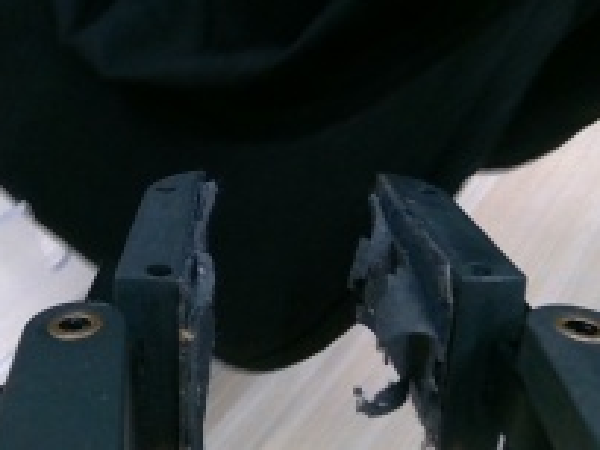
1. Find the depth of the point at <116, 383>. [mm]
approximately 60 mm
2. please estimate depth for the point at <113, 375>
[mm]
approximately 62 mm
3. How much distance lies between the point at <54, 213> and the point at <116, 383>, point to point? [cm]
approximately 15 cm
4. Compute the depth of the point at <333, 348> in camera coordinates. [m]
approximately 0.27 m
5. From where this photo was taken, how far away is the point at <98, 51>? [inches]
approximately 6 in
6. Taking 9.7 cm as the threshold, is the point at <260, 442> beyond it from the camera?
yep
